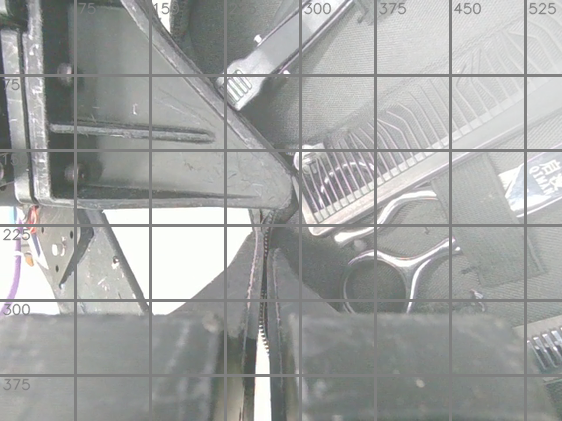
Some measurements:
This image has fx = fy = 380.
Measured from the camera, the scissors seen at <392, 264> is 12.2 cm away.
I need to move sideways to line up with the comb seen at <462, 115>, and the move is 5.5 cm right.
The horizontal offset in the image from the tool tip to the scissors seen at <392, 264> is 4.1 cm right.
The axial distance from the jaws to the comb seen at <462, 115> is 0.5 cm.
